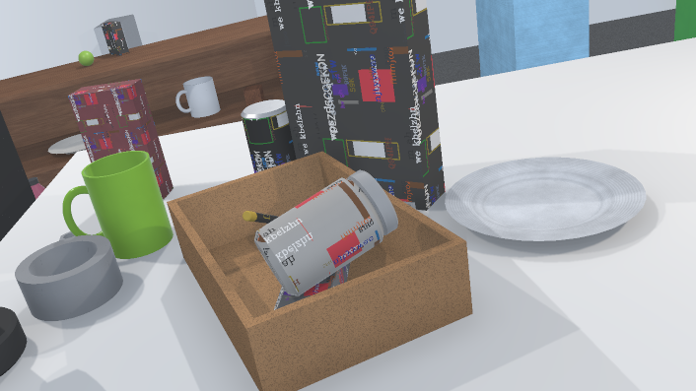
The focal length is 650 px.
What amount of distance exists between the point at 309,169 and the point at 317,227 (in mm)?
260

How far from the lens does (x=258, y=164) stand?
2.848ft

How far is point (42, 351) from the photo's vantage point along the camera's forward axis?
63.6 centimetres

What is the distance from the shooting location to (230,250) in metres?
0.765

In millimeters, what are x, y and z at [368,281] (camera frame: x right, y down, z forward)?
(16, 69, 526)

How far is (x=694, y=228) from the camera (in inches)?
26.14

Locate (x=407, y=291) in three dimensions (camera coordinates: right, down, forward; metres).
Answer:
(0.050, 0.080, 0.548)

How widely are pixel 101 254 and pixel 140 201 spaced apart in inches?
3.58

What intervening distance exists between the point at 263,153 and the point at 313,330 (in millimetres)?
384

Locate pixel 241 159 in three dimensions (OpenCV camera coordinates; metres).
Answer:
(-0.174, -0.059, 1.055)

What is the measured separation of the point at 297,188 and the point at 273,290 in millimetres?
169

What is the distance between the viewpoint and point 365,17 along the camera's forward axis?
71.6 cm

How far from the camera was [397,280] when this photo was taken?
1.769 feet

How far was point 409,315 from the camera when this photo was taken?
1.828ft

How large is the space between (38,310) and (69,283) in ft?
0.172

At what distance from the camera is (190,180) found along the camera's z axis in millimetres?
1002

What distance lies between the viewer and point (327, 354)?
532 millimetres

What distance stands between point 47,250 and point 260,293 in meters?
0.269
